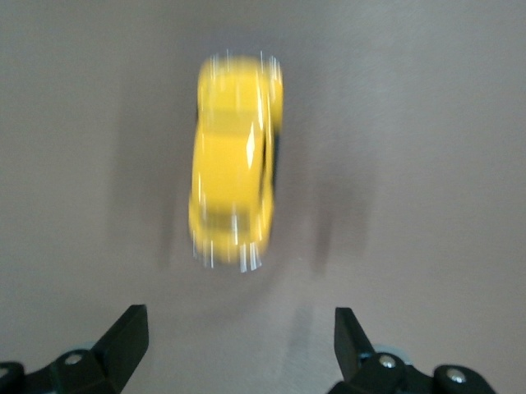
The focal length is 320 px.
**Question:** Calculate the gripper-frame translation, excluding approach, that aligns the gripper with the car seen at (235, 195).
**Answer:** 0.1 in left and 2.5 in up in the gripper frame.

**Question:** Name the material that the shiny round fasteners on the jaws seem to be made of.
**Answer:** Silvery metal

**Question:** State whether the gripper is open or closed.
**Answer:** Open

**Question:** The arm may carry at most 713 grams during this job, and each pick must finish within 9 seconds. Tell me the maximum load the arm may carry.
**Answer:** The arm may carry at most 713 grams.

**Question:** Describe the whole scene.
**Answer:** A yellow toy car, blurred by motion, sits on a plain grey surface with soft shadows around it. Two black gripper fingers reach in from the bottom corners, spread apart and holding nothing.

